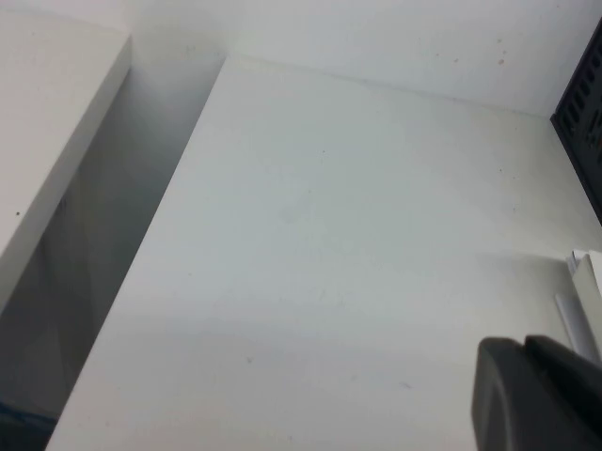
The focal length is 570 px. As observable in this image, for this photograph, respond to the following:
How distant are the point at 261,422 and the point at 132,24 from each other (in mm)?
439

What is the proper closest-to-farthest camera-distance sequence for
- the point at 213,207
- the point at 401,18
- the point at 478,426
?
the point at 478,426 → the point at 213,207 → the point at 401,18

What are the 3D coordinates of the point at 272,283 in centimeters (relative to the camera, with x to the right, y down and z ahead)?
(-1.5, 3.1, 34.8)

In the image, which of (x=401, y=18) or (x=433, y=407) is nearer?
(x=433, y=407)

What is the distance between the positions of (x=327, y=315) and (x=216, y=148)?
0.601 ft

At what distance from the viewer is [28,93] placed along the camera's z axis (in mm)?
465

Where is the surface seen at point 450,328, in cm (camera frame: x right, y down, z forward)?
(9.2, 5.8, 34.5)

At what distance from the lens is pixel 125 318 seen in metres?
0.308

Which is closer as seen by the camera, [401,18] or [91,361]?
[91,361]

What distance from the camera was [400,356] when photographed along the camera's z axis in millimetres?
321

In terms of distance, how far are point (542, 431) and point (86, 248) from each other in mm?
727

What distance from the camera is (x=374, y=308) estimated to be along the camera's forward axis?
0.346m

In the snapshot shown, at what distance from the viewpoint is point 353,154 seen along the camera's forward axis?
1.577 ft

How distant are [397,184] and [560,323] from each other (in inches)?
6.28

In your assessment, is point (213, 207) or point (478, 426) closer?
point (478, 426)

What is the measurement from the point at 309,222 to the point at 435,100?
26.5 cm

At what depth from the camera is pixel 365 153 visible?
486 millimetres

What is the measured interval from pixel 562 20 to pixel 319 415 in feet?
1.488

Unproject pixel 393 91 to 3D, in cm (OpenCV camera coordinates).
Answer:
(9.9, -14.6, 58.7)

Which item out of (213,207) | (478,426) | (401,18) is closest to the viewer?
(478,426)

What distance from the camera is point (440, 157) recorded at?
0.502m

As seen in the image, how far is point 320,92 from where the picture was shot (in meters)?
0.558

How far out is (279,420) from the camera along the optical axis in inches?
10.91
